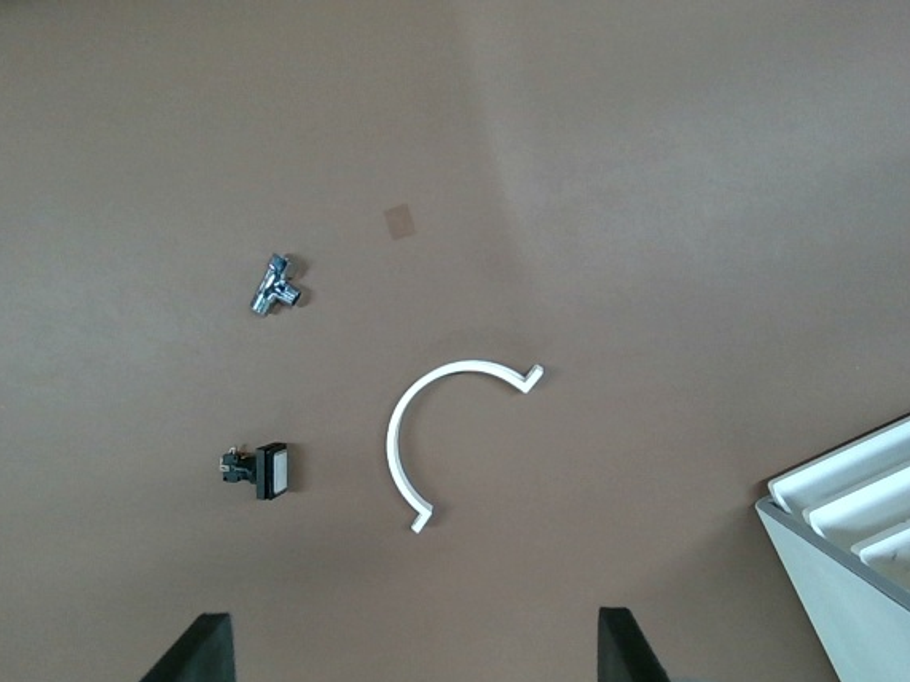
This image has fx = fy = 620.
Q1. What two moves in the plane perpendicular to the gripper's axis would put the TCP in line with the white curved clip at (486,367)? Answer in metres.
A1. 0.037 m to the right and 0.046 m up.

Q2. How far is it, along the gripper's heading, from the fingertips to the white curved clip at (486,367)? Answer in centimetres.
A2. 42.9 cm.

